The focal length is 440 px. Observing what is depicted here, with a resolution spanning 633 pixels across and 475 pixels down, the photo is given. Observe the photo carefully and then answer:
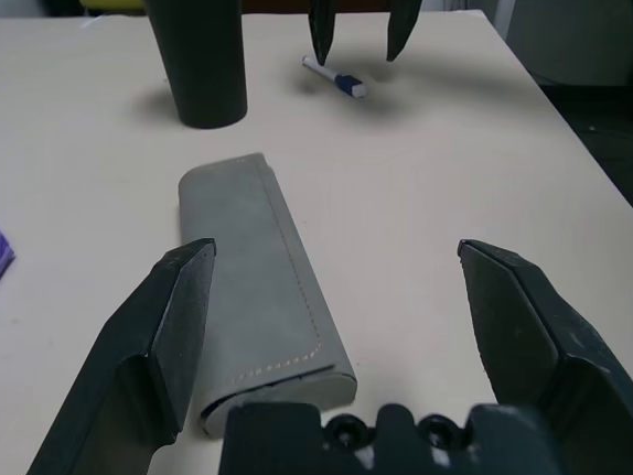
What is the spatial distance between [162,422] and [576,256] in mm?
223

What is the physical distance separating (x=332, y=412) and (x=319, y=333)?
32 mm

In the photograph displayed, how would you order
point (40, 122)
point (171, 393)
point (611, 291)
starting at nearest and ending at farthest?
1. point (171, 393)
2. point (611, 291)
3. point (40, 122)

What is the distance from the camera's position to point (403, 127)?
0.349 m

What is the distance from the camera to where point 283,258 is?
19.5 cm

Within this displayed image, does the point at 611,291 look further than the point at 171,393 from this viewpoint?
Yes

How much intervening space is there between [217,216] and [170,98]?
0.803ft

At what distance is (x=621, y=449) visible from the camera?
0.224 ft

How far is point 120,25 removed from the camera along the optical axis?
2.073ft

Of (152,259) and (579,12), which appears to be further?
(579,12)

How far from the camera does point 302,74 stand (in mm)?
449

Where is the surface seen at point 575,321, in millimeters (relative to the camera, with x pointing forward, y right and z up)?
(84, 49, -16)

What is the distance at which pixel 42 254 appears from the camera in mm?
244

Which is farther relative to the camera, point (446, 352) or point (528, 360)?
point (446, 352)

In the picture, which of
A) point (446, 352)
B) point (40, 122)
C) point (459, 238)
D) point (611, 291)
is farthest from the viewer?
point (40, 122)

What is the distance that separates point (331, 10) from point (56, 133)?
25.4 centimetres

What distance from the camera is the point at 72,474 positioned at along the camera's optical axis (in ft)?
0.193

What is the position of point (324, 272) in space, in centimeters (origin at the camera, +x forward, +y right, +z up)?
(22.8, 0.4, -1.8)

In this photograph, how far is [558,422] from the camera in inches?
3.21

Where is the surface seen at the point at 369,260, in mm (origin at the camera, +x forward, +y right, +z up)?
(233, 28, -12)

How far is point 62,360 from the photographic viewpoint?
0.190 meters

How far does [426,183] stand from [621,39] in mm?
2301

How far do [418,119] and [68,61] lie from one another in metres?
0.427
